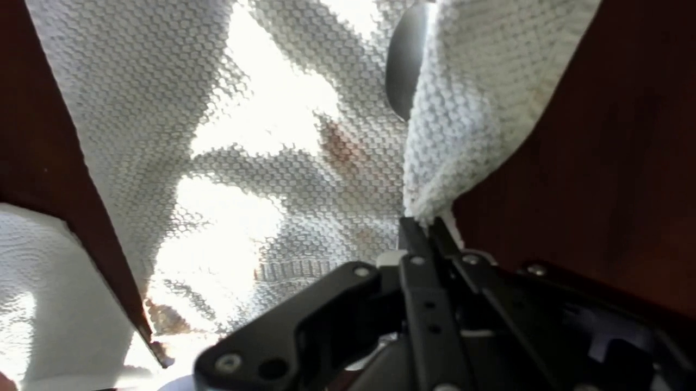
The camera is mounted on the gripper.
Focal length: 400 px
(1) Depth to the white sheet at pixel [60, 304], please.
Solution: 29.8cm
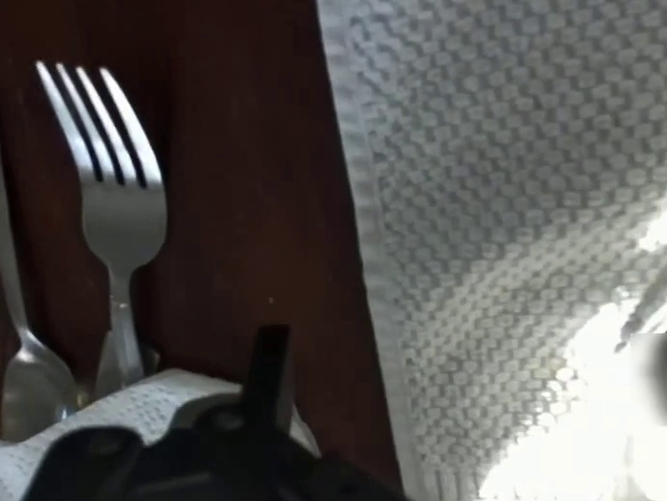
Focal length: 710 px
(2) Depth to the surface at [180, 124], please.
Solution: 20.1cm
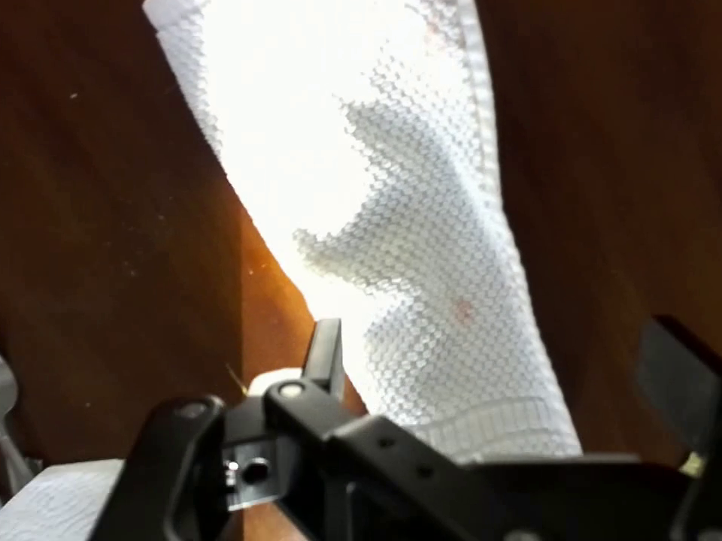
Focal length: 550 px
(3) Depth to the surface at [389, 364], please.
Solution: 24.2cm
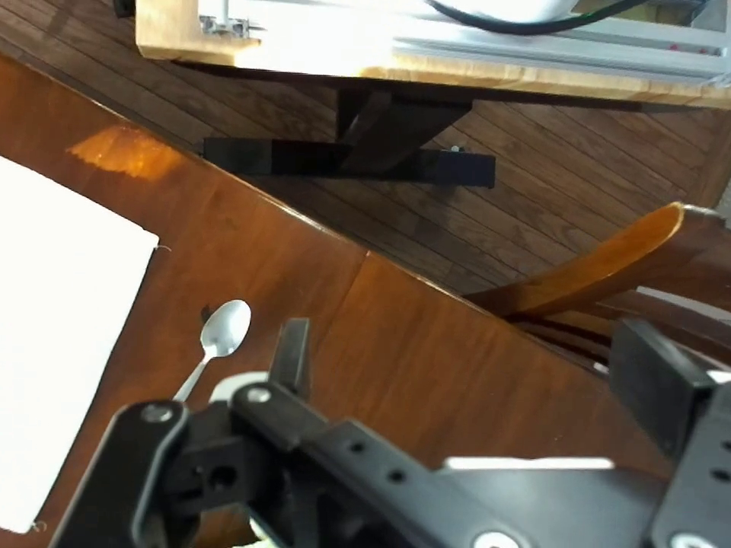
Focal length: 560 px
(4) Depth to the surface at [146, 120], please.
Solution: 129.7cm
